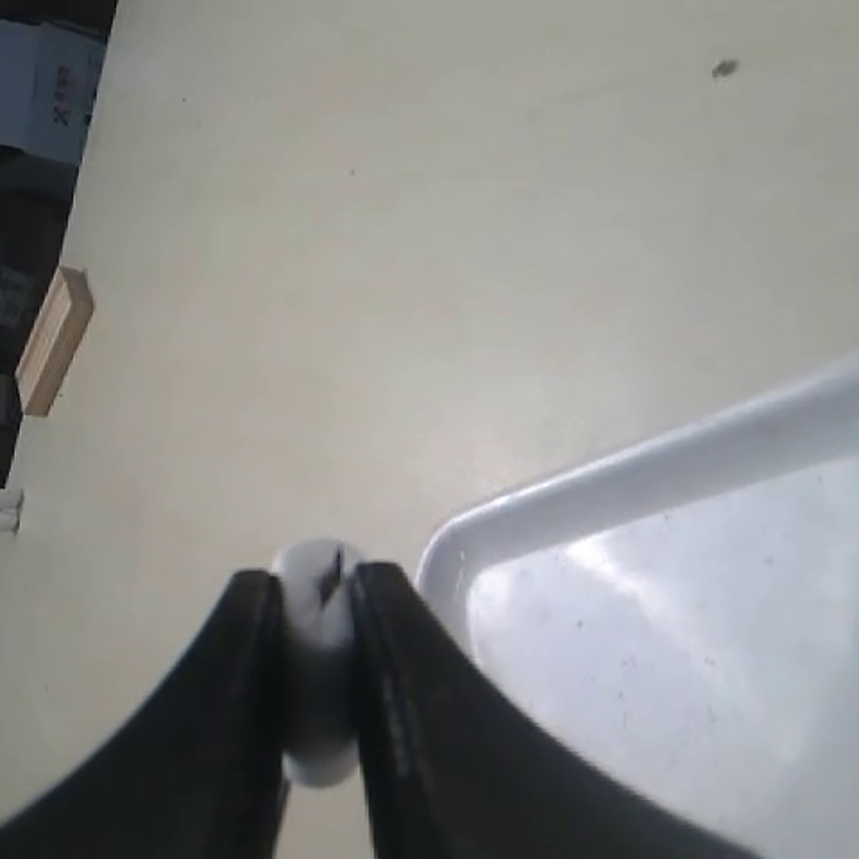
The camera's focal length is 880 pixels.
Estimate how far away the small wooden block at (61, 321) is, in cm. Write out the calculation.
Real size ≈ 12.7 cm
Endpoints: (25, 413), (81, 272)
Size in pixels = √((81 - 25)² + (413 - 272)²) = 152 px
Depth = focal length × real size / size in pixels = 880 × 12.7 / 152 = 73.5 cm
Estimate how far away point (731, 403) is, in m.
0.236
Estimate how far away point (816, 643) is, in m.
0.206
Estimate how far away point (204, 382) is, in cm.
50.4
